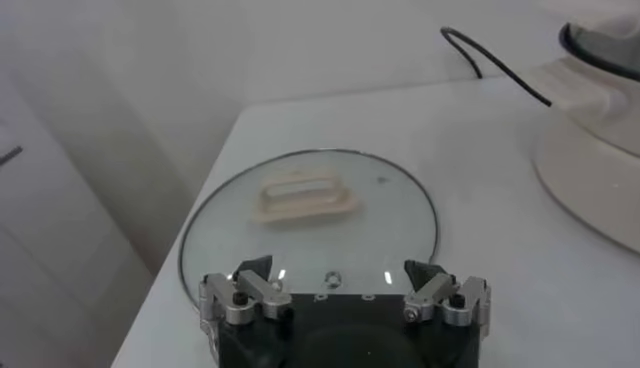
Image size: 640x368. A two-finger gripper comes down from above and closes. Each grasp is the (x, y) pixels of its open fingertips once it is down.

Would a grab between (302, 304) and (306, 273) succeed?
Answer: No

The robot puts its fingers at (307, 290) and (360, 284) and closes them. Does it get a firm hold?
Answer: Yes

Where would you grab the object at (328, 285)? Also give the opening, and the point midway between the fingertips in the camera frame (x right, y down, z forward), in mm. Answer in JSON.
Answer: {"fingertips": [[331, 303], [333, 270]], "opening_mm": 35, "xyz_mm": [10, 90, 296]}

